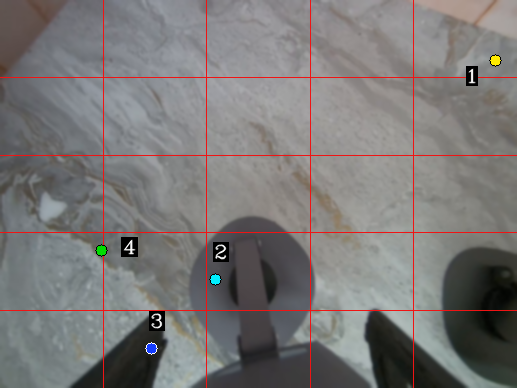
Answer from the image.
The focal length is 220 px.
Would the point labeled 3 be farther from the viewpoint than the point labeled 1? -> No
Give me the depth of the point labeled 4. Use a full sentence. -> From the viewpoint of this photo, the point labeled 4 is 16 centimetres away.
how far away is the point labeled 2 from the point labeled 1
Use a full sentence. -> The distance separating the point labeled 1 and the point labeled 2 is roughly 31 centimetres.
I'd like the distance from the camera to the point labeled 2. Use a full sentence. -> Measured from the camera, the point labeled 2 is 15 centimetres away.
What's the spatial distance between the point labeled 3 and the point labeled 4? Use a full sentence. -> The direct distance between the point labeled 3 and the point labeled 4 works out to 11 centimetres.
